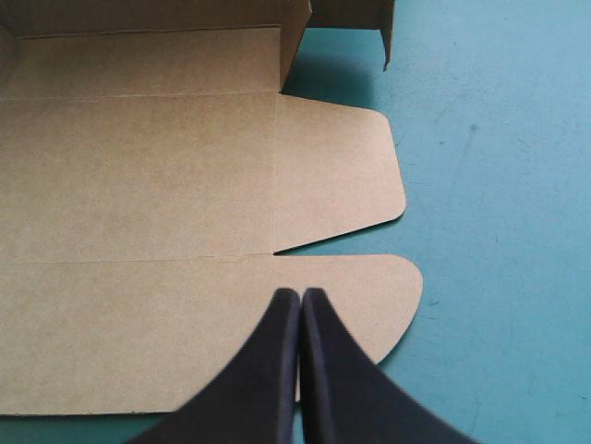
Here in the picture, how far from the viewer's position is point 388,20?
410 mm

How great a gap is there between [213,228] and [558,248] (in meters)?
0.238

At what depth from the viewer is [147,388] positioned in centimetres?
24.9

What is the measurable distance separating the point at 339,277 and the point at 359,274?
0.045 feet

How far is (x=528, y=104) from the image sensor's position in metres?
0.425

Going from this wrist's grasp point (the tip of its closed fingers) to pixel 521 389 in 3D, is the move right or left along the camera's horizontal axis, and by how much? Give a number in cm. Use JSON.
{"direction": "right", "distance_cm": 12.3}

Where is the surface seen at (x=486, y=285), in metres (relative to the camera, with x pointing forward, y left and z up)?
(0.295, -0.123, -0.055)

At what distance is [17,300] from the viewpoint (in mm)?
283

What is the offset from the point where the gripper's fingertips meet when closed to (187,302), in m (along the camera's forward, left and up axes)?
(0.161, 0.067, -0.031)

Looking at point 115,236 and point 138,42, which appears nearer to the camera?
point 115,236

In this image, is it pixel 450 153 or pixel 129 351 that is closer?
pixel 129 351

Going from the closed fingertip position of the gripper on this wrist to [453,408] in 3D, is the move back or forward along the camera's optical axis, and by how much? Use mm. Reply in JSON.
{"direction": "forward", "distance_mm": 123}

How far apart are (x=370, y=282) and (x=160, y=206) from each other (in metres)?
0.160

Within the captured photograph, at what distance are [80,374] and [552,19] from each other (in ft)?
1.922

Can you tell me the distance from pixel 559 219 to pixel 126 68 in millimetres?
397

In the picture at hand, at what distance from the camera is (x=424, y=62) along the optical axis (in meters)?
0.472

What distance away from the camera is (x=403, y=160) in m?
0.375

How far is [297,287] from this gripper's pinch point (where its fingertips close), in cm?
17.2

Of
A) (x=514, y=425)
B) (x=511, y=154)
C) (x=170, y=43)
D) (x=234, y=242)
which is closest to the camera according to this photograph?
(x=514, y=425)

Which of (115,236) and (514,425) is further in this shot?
(115,236)

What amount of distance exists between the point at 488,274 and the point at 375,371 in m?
0.248

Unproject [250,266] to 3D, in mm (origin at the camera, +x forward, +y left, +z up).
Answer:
(302, 29, -44)

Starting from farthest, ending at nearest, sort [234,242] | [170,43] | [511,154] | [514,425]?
[170,43] > [511,154] > [234,242] > [514,425]

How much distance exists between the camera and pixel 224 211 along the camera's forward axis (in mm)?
333

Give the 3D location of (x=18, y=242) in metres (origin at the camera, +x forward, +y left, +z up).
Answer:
(0.313, 0.187, -0.029)

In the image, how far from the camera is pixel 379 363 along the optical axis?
0.855 ft

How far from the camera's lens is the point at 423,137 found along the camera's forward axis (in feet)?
1.294
